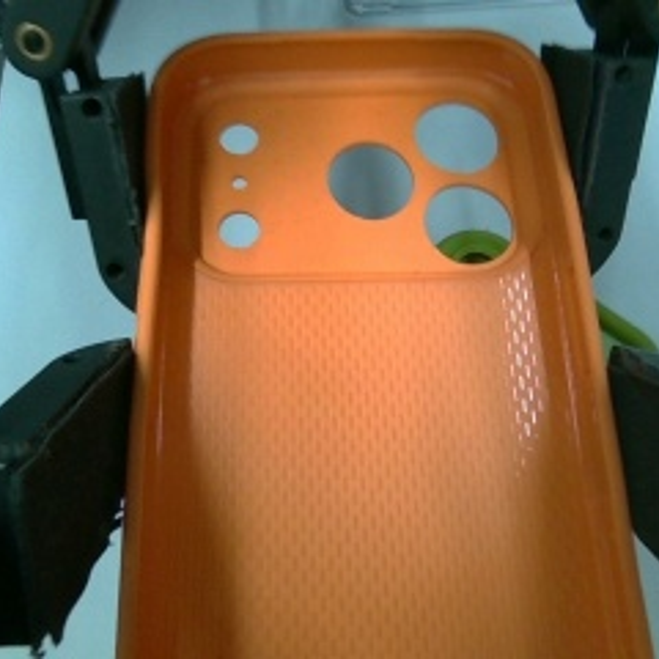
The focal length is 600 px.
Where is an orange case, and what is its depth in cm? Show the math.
Location: (377, 506)
Endpoints: (138, 345), (597, 345)
Size in the image = 597 - 138 = 459 px
True size ~ 6.5 cm
Distance = focal length * true size / size in the image = 600 * 6.5 / 459 = 8.5 cm
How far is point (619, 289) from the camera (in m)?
0.190
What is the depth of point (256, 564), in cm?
8.3
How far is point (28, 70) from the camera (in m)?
0.085
